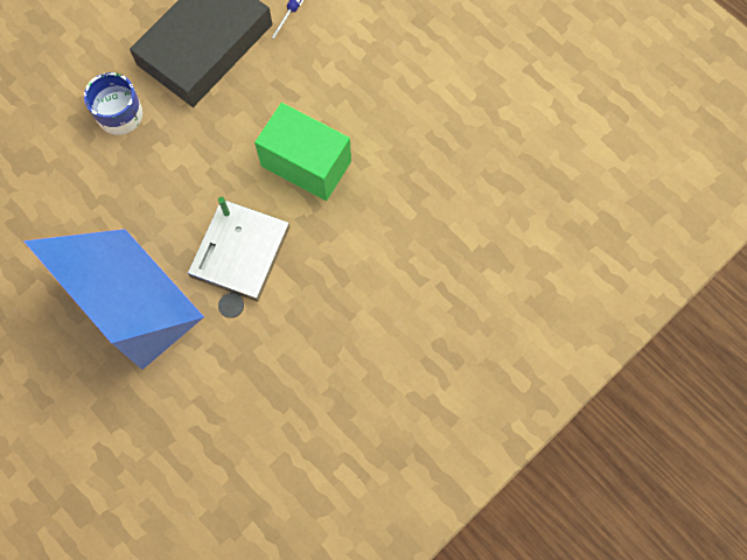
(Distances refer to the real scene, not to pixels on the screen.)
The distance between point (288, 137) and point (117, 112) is 184 mm.
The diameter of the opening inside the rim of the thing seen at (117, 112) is 42 mm.
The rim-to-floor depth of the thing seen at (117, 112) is 32 mm.
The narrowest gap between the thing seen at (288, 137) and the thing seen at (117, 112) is 127 mm.
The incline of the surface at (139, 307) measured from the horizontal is 55°.
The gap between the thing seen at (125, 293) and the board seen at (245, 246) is 14 mm.
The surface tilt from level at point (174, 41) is 0°.
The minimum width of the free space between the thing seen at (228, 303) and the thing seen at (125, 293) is 14 mm.
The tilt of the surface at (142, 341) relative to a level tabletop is 90°.
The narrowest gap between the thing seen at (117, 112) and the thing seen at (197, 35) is 26 mm.
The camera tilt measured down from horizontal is 73°.
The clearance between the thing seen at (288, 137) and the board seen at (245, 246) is 39 mm.
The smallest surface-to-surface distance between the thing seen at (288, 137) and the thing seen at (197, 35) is 85 mm.
